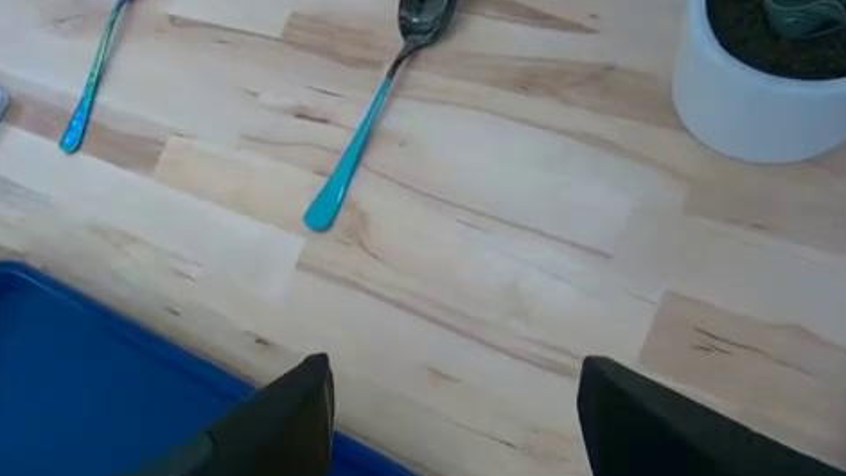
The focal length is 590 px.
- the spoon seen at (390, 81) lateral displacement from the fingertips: Left by 2 cm.
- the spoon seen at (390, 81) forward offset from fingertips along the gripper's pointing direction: 32 cm.
